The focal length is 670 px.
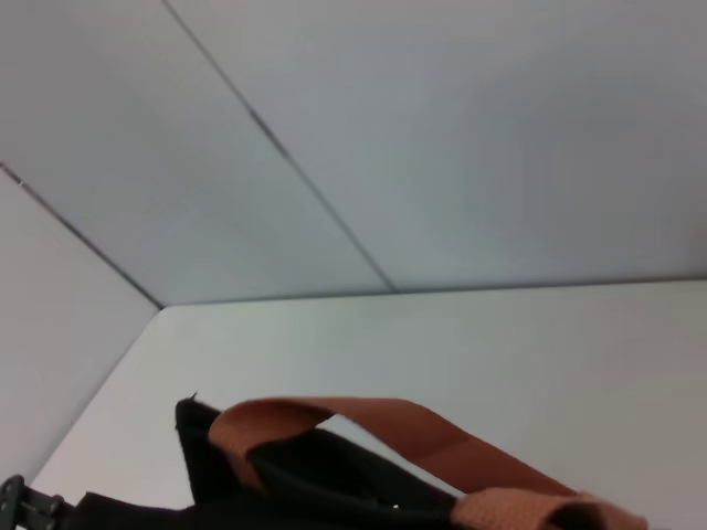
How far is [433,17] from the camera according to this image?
14.48 inches

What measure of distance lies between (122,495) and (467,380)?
0.372 m

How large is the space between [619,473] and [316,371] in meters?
0.291

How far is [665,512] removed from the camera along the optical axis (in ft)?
1.157

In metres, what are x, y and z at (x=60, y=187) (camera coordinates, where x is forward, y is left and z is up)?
(0.739, 0.329, 0.087)

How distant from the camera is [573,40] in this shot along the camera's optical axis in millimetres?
344

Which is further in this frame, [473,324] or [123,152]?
[123,152]

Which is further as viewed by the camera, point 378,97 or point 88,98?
point 88,98

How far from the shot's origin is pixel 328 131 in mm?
478

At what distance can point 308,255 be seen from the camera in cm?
63.0

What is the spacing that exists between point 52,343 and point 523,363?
1.931 feet

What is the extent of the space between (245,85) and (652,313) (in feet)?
1.043

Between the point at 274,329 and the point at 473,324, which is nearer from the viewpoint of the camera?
the point at 473,324

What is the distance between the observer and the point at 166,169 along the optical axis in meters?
0.617

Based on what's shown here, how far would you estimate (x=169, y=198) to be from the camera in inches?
25.79

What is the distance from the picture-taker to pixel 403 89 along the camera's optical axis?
0.417 meters

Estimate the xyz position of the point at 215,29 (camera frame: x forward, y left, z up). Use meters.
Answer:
(0.444, 0.096, 0.157)

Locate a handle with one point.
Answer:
(366, 425)
